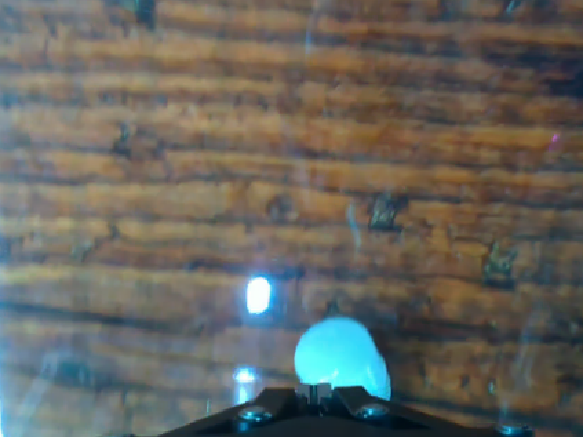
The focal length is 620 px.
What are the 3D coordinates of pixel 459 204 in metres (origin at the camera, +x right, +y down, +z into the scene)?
(0.097, -0.008, 0.355)

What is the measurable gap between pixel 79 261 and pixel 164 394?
4.35 inches

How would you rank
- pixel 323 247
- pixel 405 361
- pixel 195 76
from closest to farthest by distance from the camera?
pixel 195 76 → pixel 323 247 → pixel 405 361

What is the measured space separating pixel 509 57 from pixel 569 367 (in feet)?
0.667

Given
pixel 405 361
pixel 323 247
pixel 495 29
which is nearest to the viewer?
pixel 495 29

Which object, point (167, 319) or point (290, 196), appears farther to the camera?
point (167, 319)

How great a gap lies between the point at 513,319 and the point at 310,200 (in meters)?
0.148

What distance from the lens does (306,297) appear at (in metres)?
0.388

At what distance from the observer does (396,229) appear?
1.197ft

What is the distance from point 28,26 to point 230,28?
0.108 metres

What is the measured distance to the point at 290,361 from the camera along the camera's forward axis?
1.344ft

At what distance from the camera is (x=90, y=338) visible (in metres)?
0.415

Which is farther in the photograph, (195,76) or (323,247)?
(323,247)

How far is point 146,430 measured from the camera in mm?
444

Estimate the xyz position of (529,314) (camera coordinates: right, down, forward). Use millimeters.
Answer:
(148, 60, 379)

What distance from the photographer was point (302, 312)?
0.393 m

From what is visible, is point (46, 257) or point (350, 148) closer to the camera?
point (350, 148)

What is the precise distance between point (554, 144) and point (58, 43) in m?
0.274

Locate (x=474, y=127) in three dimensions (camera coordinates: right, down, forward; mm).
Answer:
(101, -50, 338)

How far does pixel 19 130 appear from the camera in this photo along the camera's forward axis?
0.362 meters

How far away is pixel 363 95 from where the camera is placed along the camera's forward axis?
1.106 feet

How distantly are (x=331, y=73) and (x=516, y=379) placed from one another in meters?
0.231

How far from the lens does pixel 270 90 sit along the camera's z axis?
13.42 inches
